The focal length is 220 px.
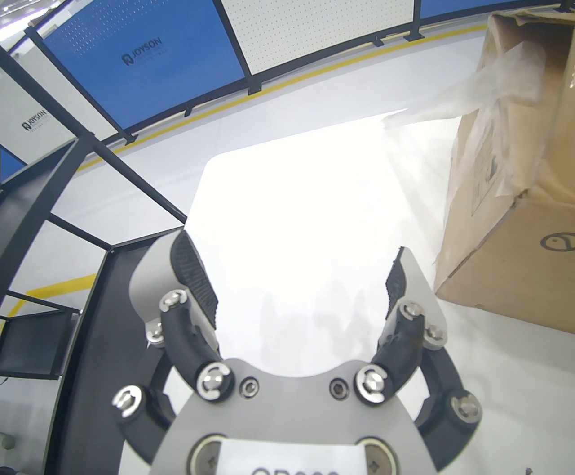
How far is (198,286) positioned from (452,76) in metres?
2.011

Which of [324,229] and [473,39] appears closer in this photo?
[324,229]

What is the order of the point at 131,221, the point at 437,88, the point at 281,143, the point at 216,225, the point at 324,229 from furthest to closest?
the point at 131,221 → the point at 437,88 → the point at 281,143 → the point at 216,225 → the point at 324,229

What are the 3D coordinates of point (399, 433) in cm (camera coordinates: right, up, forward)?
(2.7, -5.0, 5.1)

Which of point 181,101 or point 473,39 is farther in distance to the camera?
point 181,101

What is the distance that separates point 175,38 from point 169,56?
15.6 centimetres

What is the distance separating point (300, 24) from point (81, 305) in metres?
2.532

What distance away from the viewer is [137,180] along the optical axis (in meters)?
0.506

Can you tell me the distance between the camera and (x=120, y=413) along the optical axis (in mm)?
62

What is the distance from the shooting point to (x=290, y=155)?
403mm

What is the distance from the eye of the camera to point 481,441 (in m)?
0.153

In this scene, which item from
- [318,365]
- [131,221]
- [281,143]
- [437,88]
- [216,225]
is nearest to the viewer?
[318,365]

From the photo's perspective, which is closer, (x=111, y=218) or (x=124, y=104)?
(x=111, y=218)

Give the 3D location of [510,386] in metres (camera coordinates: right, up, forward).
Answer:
(0.189, -0.130, 0.165)

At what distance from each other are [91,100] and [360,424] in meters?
2.968

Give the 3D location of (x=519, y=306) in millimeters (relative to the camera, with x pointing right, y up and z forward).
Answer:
(193, -58, 168)

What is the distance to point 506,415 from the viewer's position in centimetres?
15.5

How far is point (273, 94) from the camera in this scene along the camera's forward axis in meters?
1.868

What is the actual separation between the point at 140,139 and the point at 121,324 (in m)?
2.398

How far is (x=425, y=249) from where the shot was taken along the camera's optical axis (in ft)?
0.815

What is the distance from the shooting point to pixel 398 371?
6.8cm

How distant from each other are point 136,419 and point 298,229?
269 millimetres

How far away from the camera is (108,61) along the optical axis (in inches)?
65.10
